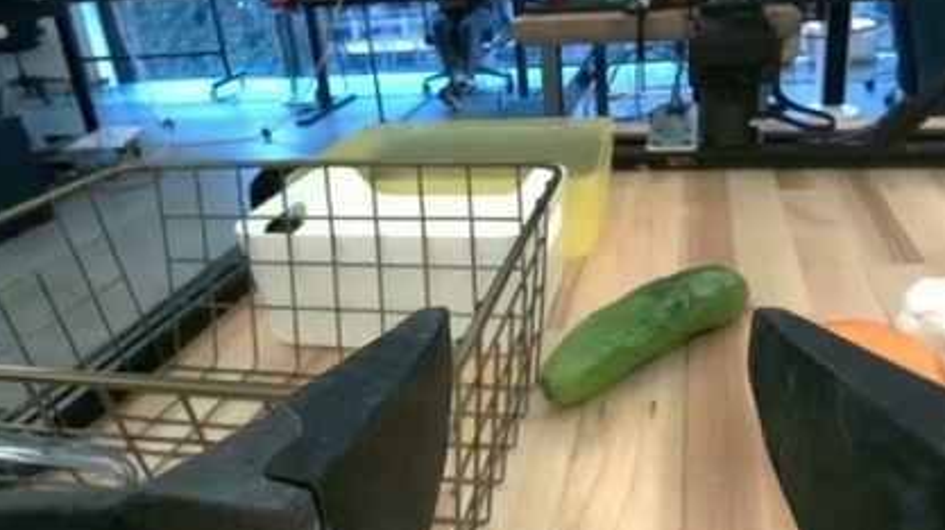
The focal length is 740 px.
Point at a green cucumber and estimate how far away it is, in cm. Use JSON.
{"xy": [690, 302], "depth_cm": 42.9}
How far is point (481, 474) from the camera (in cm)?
30.5
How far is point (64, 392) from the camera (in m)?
0.401
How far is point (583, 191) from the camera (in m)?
0.563
